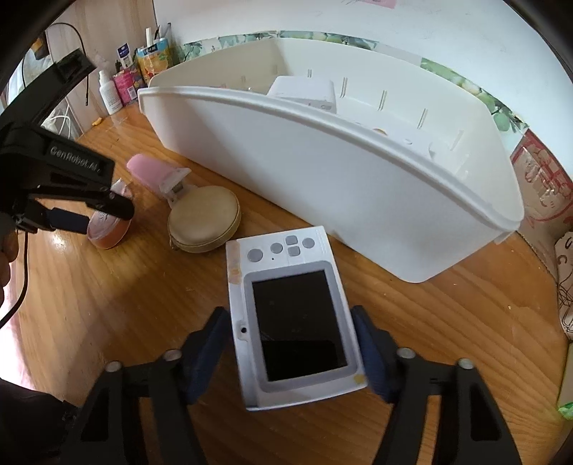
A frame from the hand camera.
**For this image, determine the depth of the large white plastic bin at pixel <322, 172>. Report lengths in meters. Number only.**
0.099

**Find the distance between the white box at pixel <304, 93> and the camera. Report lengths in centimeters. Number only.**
13.1

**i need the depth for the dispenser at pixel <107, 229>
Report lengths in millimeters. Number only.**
132

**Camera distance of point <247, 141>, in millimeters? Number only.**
114

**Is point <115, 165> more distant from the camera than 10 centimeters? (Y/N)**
Y

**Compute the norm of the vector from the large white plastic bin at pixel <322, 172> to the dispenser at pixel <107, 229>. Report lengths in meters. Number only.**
0.166

